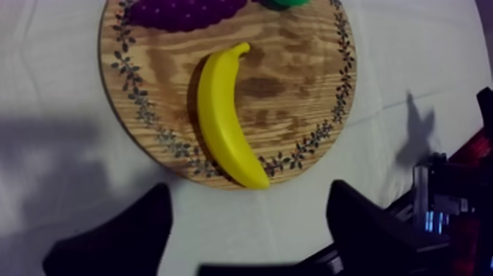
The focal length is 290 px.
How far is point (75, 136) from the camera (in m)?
0.242
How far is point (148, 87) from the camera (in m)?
0.265
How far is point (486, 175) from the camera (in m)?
0.336
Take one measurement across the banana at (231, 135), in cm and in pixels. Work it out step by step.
Real span ≈ 13.4 cm
Edges: (220, 51), (238, 183)
Span in pixels = √((238 - 220)² + (183 - 51)²) = 133 px
